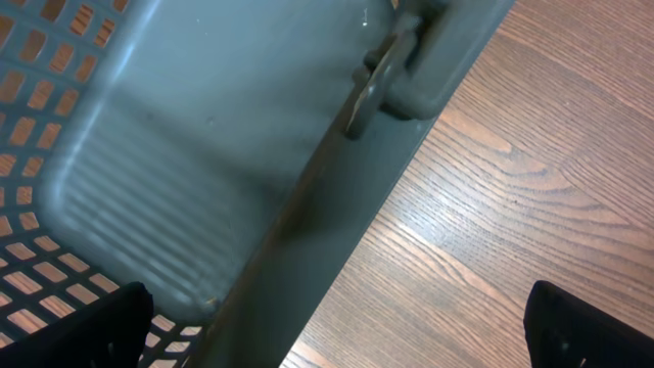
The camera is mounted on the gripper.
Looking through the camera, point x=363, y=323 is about 0.34m away.
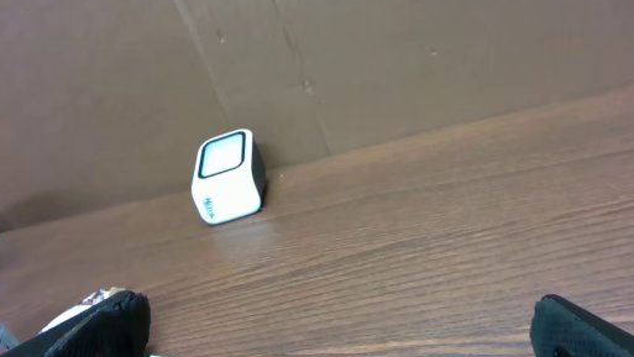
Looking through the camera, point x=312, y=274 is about 0.41m away.
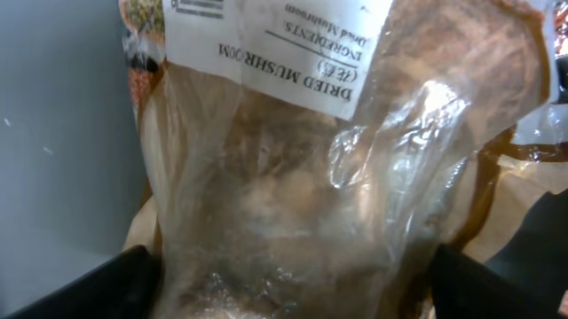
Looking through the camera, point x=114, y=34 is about 0.09m away.
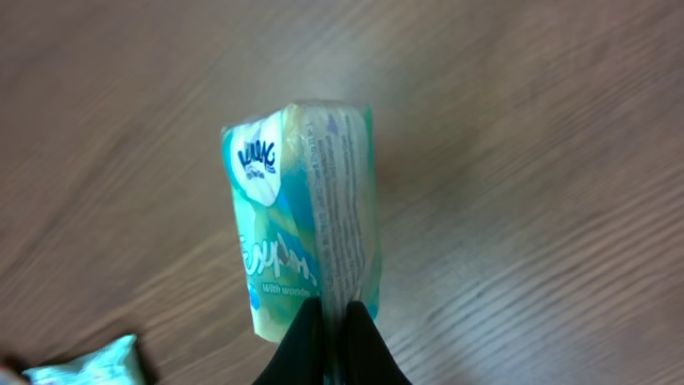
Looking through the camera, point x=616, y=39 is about 0.25m away.
